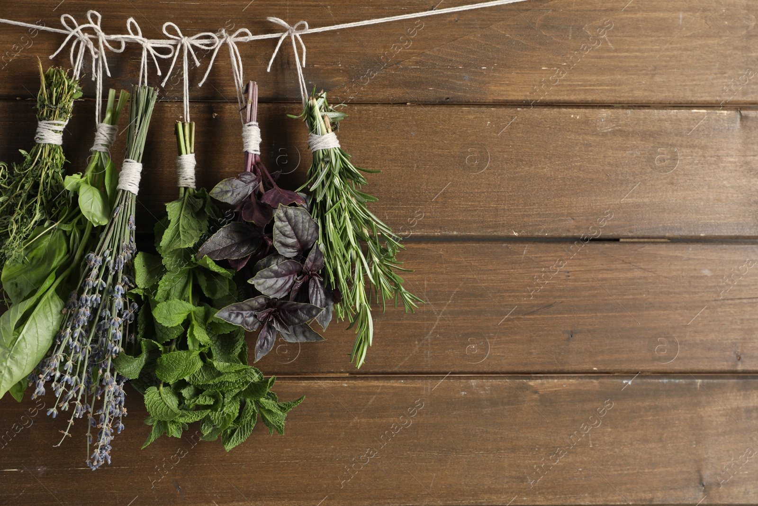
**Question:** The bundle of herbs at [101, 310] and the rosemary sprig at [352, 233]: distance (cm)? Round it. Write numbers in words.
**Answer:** twenty-four centimetres

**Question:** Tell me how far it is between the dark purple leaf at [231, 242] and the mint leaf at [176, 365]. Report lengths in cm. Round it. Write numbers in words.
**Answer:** twelve centimetres

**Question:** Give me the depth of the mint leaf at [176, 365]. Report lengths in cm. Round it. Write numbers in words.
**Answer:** fifty-four centimetres

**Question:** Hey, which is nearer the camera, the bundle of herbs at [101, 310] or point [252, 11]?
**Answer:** the bundle of herbs at [101, 310]

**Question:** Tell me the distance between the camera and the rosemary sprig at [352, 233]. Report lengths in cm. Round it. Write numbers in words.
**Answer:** fifty-seven centimetres

